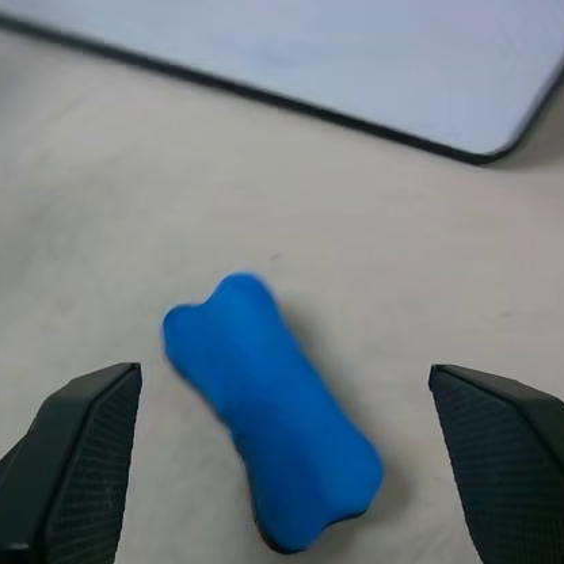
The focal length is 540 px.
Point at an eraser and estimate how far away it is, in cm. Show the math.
Pixel: (273, 411)
Edges: (205, 299), (336, 521)
Apparent size = √((336 − 205)² + (521 − 299)²) = 258 px
Physical size ≈ 6.9 cm
Distance = focal length × physical size / apparent size = 540 × 6.9 / 258 = 14.4 cm
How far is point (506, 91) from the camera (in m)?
0.175
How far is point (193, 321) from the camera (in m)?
0.155
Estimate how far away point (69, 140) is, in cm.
19.7
